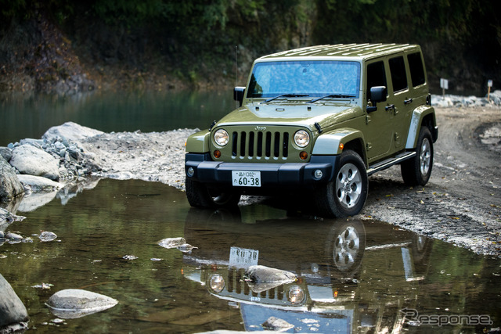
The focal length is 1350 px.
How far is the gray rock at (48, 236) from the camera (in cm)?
1423.7
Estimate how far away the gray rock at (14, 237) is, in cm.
1403.7
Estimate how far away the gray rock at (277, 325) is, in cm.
941.2
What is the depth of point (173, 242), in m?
13.944
